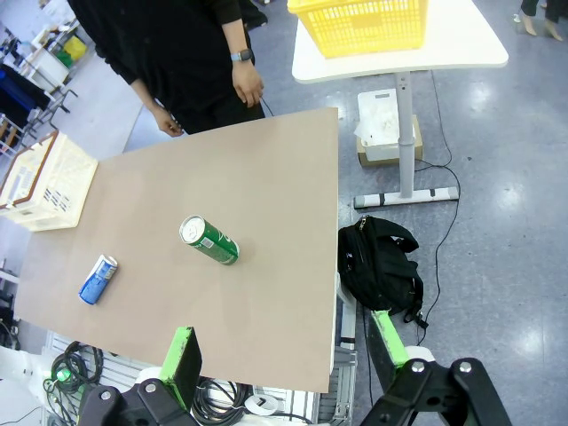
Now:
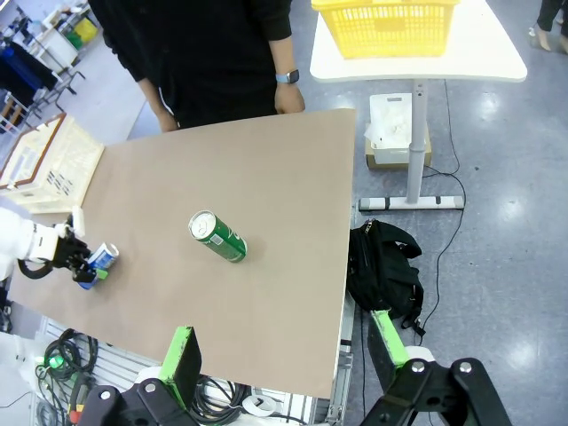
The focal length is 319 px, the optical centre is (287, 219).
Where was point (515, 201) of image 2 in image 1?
[510, 188]
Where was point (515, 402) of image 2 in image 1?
[523, 389]
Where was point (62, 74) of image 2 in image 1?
[54, 93]
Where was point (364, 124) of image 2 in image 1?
[354, 123]
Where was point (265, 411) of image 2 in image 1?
[268, 410]
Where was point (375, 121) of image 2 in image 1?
[364, 118]
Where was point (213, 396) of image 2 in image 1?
[216, 398]
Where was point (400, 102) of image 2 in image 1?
[388, 98]
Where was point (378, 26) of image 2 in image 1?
[355, 23]
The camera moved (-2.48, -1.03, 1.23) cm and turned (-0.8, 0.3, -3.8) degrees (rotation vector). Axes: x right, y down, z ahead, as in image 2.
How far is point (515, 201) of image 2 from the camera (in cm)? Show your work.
In image 1: (510, 188)
Lens distortion: too large to triangulate
Depth ≈ 132.5 cm
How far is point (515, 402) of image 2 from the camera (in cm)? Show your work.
In image 1: (523, 389)
Lens distortion: too large to triangulate
Depth ≈ 94.9 cm
